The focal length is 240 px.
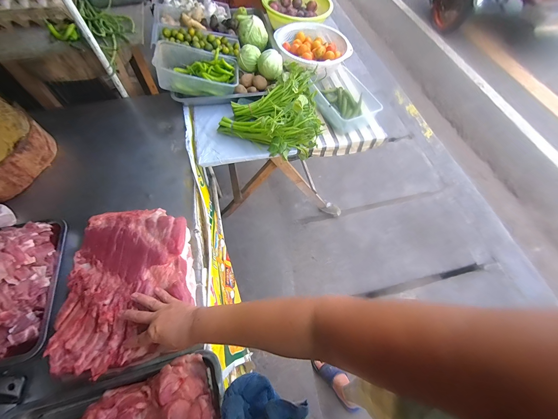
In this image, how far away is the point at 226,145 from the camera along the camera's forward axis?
2.485 ft

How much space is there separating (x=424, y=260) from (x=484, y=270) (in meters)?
0.311

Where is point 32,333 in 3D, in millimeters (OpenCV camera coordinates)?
(-497, 249, 487)

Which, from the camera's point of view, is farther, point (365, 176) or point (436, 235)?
point (365, 176)

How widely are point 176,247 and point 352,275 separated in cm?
106.1

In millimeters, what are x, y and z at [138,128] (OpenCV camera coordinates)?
(-447, -257, 769)

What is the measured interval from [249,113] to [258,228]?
2.565 ft

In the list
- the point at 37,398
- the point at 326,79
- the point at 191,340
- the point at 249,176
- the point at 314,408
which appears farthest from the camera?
the point at 249,176

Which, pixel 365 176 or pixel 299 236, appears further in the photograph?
pixel 365 176

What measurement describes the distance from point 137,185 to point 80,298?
310mm

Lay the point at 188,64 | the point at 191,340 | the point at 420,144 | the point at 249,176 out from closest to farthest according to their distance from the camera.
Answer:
the point at 191,340, the point at 188,64, the point at 249,176, the point at 420,144

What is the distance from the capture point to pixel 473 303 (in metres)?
1.269

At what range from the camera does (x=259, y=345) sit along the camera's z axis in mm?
356

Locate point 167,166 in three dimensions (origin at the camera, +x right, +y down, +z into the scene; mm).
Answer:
(-325, -127, 707)

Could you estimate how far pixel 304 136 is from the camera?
2.526 ft

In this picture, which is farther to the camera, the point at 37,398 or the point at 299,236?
the point at 299,236

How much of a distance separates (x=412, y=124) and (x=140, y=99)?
6.251 ft

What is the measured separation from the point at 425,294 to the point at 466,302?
205 mm

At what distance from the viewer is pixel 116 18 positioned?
0.764 m

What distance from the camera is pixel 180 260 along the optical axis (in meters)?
0.538

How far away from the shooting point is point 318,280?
4.317 feet

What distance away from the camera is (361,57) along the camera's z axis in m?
2.177

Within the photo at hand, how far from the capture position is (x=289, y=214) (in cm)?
152.1
